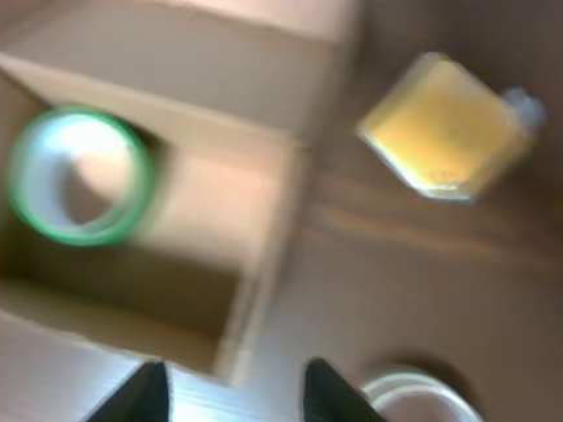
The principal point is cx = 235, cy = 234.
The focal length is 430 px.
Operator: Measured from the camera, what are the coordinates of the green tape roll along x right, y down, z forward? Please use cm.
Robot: (-11.1, -7.0, 28.8)
